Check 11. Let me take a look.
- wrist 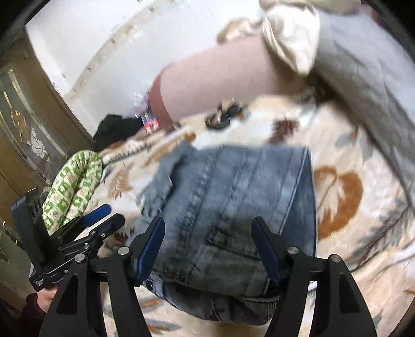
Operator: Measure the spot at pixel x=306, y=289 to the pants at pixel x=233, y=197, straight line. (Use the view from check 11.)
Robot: ~12.7 centimetres
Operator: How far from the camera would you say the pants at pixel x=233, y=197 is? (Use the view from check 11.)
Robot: ~16.7 centimetres
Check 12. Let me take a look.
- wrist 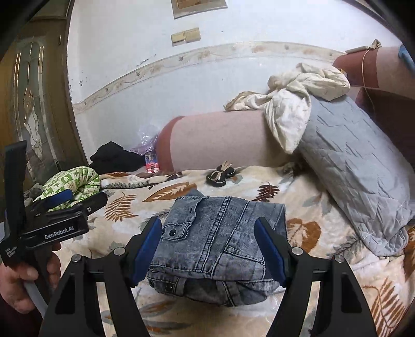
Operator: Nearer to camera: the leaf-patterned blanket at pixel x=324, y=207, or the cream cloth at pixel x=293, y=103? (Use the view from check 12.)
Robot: the leaf-patterned blanket
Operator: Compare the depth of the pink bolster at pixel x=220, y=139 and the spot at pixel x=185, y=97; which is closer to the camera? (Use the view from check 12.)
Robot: the pink bolster at pixel x=220, y=139
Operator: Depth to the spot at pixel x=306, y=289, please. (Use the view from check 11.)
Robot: ~4.4 centimetres
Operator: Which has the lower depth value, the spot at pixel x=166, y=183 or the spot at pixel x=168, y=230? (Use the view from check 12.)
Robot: the spot at pixel x=168, y=230
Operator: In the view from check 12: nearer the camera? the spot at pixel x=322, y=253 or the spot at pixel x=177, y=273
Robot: the spot at pixel x=177, y=273
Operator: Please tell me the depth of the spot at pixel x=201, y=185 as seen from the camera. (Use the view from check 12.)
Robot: ~51.7 centimetres
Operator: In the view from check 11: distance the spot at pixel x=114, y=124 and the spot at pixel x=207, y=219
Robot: ~67.3 centimetres
